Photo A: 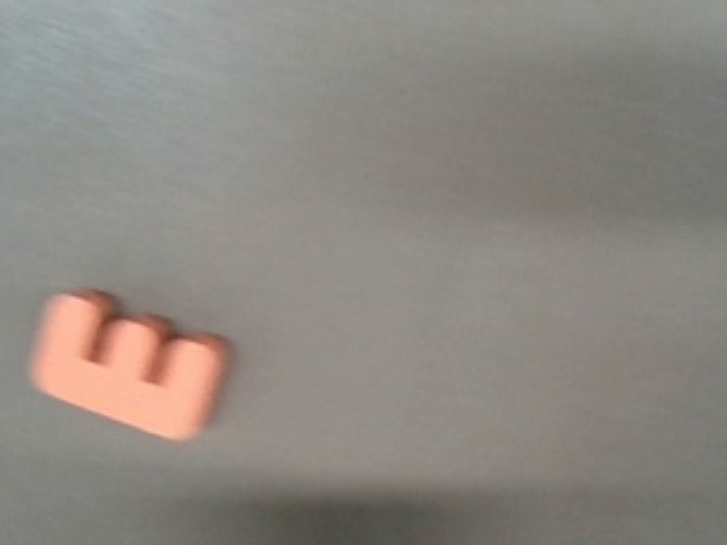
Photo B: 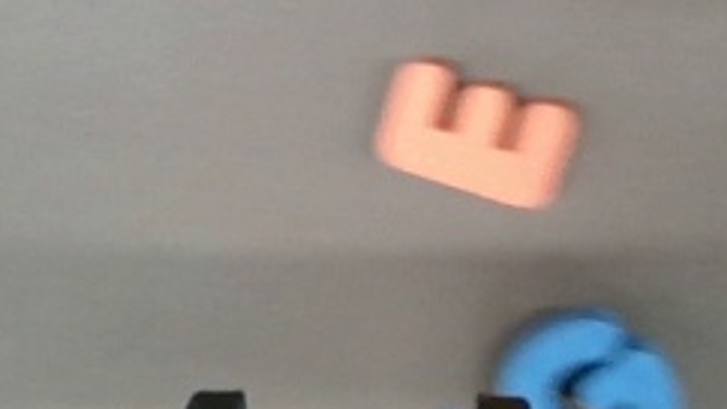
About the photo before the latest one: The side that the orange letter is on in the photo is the left.
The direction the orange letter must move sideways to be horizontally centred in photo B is left.
